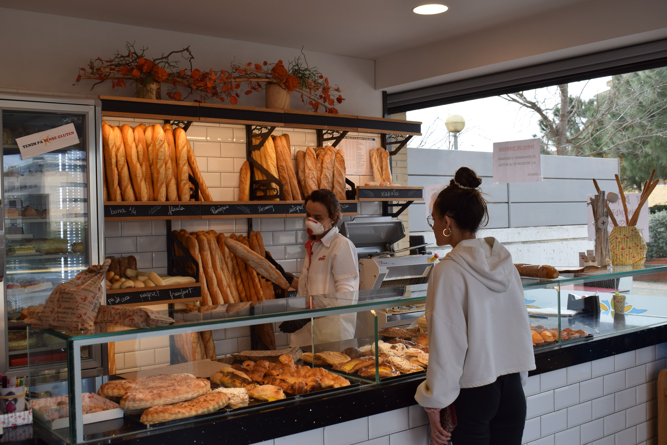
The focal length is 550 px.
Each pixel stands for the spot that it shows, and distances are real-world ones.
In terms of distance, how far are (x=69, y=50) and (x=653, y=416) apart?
410 centimetres

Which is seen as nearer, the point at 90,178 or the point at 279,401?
the point at 279,401

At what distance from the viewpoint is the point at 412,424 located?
6.29ft

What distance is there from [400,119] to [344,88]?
0.74 meters

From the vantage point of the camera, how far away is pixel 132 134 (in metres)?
3.56

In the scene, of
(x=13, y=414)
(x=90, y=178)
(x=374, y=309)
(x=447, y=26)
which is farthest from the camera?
(x=447, y=26)

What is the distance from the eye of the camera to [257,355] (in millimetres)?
1999

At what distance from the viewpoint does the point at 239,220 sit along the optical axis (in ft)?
13.7

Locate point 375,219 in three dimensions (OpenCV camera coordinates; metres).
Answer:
(0.36, -0.03, 4.73)

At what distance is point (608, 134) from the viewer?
14.5 ft

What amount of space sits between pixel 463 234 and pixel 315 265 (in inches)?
54.3

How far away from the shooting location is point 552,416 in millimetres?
2351

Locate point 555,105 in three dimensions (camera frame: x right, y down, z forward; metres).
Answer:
(1.87, -0.98, 4.65)

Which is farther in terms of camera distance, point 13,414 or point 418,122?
point 418,122

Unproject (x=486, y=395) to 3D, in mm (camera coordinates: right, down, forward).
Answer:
(474, 534, 1714)

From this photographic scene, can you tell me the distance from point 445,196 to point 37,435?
1408 mm

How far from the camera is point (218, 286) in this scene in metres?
3.74

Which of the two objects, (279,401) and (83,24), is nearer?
(279,401)

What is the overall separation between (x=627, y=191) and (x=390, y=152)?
1.94m

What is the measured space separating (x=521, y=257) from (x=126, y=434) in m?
5.09

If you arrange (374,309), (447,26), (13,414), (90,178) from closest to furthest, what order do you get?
(13,414), (374,309), (90,178), (447,26)

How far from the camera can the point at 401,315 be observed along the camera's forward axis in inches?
94.0

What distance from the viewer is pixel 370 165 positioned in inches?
192
